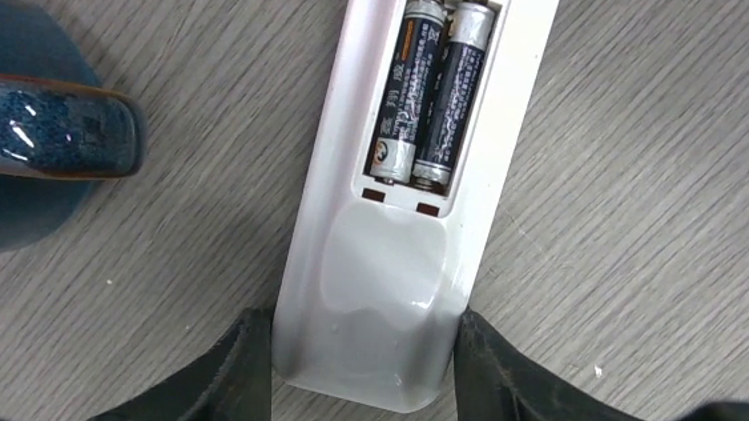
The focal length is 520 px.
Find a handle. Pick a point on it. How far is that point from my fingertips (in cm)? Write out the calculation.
Where the fingertips would meet: pixel (367, 324), depth ≈ 14.9 cm
Handle: pixel (27, 127), depth ≈ 7.6 cm
Forward = object depth - fingertip depth = 7.6 - 14.9 = -7.3 cm
Right of the fingertips ≈ -4.8 cm
Down from the fingertips ≈ -3.8 cm
Distance = sqrt(forward^2 + right^2 + down^2) = sqrt((-7.3)^2 + (-4.8)^2 + (-3.8)^2) = 9.5 cm
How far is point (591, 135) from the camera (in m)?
0.14
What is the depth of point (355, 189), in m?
0.12
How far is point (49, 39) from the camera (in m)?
0.11
